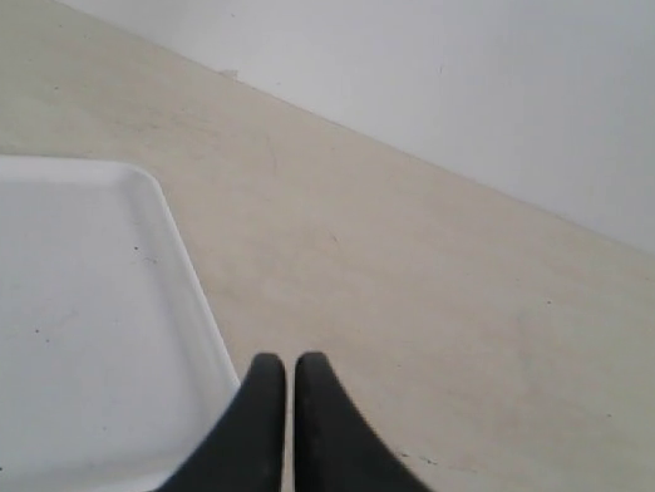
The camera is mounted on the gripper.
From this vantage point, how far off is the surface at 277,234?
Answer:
About 473 mm
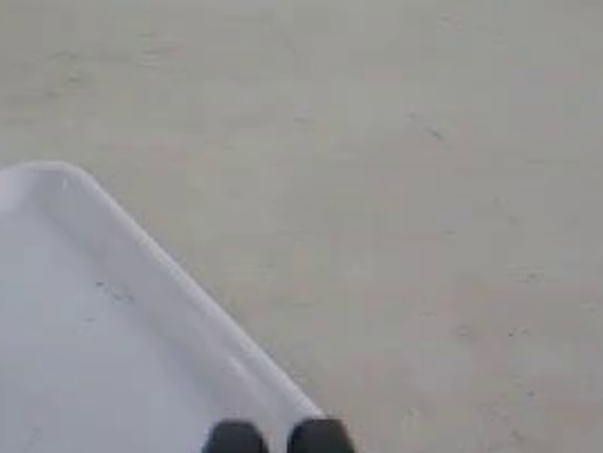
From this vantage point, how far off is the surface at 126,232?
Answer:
About 441 mm
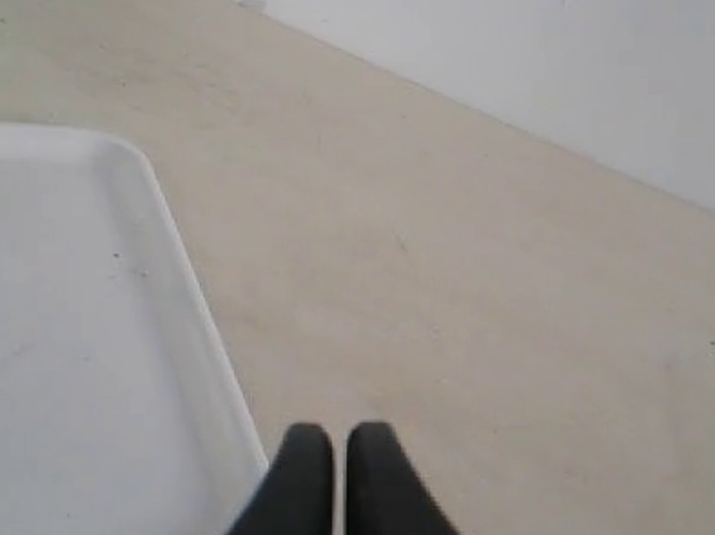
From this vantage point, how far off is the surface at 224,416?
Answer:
About 352 mm
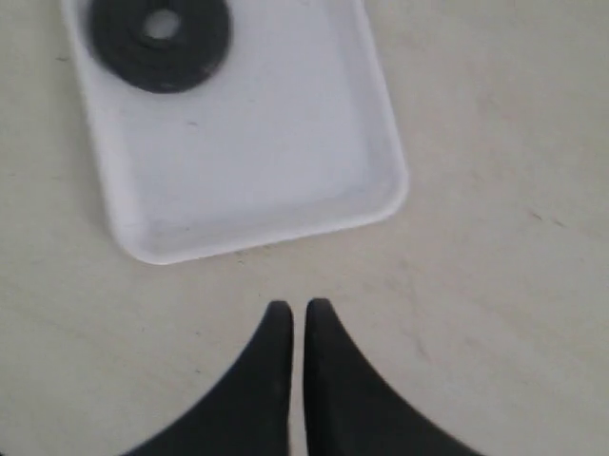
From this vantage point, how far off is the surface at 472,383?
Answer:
About 302 mm
